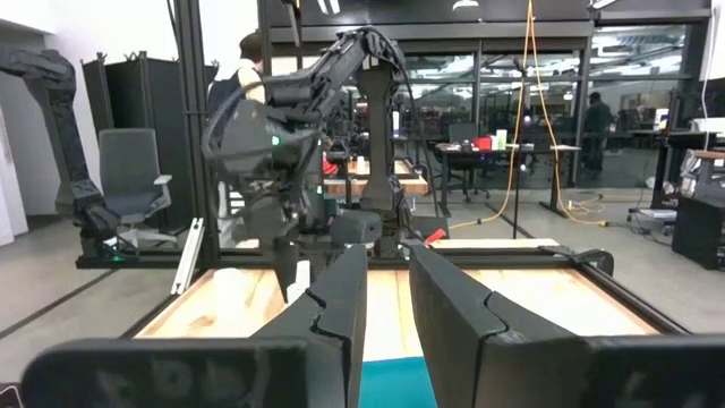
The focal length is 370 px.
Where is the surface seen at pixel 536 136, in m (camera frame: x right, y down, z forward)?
(2.110, -0.785, 4.369)

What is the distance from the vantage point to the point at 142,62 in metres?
3.426

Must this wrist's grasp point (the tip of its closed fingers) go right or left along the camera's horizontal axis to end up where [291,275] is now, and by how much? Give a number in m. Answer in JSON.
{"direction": "left", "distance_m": 0.094}

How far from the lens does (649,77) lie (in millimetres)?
4392

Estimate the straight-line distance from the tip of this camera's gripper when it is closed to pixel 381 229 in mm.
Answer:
579

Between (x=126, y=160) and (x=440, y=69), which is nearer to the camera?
(x=126, y=160)

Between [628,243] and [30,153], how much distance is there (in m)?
5.938

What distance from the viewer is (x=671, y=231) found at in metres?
3.377

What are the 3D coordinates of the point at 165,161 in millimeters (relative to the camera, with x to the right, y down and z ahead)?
(-1873, -396, 3546)

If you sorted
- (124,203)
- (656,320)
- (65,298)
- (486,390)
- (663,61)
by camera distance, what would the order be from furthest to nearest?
(663,61) → (124,203) → (65,298) → (656,320) → (486,390)

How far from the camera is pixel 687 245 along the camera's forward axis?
291.3 centimetres

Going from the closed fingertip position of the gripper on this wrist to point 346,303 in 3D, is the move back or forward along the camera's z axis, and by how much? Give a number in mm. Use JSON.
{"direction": "back", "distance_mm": 39}

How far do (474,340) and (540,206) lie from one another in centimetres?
512.6

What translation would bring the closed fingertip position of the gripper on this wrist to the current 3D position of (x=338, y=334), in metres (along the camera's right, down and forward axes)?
(-0.014, 0.003, -0.050)

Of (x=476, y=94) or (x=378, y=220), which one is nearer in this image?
(x=378, y=220)

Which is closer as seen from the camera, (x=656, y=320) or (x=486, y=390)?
(x=486, y=390)

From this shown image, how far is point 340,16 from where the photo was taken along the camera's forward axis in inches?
176.04

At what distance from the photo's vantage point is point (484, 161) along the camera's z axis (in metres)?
3.810

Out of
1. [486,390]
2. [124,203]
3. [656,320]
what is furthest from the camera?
[124,203]

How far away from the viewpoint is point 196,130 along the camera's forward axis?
0.696 m

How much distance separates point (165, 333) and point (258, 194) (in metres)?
0.282

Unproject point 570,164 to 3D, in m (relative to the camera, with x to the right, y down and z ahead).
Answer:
(2.640, -0.470, 4.577)

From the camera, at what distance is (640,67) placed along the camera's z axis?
4.385 metres

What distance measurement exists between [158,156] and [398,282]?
354.8 cm

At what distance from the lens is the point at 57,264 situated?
3.035 meters

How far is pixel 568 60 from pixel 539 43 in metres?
0.407

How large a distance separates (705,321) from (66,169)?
2.912 meters
